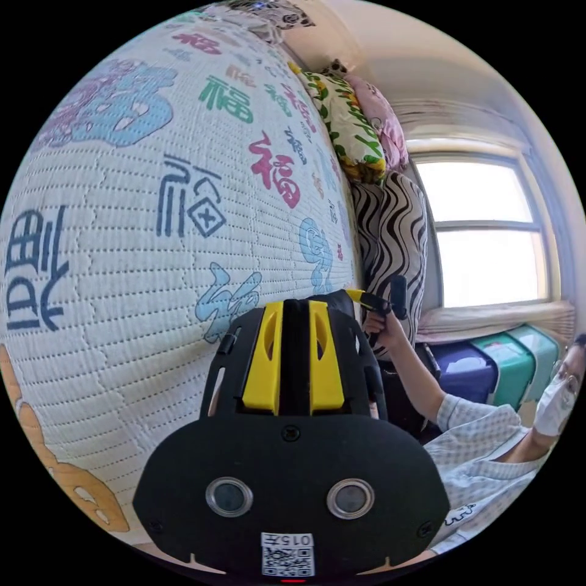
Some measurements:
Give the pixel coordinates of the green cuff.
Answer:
no green cuff visible
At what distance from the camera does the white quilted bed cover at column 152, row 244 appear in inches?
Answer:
3.9 inches
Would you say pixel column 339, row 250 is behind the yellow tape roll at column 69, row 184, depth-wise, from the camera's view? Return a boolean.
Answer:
not in the image
